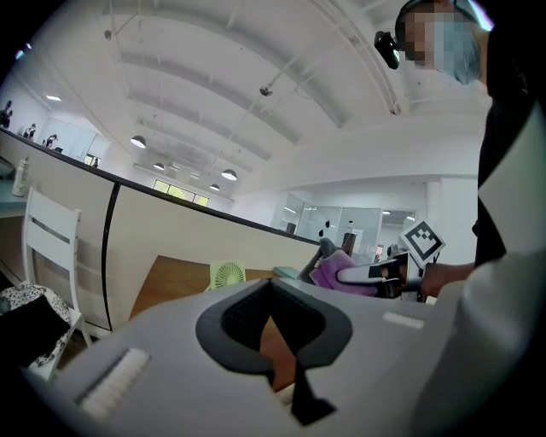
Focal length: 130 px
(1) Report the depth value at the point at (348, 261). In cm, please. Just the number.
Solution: 21
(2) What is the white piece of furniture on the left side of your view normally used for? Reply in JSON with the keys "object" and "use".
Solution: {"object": "chair", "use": "sitting on"}
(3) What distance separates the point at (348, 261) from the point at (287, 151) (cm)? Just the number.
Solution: 430
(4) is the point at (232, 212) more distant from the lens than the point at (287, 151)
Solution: yes
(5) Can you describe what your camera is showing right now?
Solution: A fisheye view of a bright white room with a high ceiling, showing a wooden table with a small green fan, a white chair on the left, and a person in a face mask on the right near a purple item and a black-and-white marker.
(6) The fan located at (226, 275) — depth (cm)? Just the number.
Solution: 34
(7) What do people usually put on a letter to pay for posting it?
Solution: A postage stamp
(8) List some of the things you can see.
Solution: Chair, table, green fan, bottle, partition, ceiling lamps, person
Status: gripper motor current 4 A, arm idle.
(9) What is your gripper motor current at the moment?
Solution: My gripper motor current is 4 A.
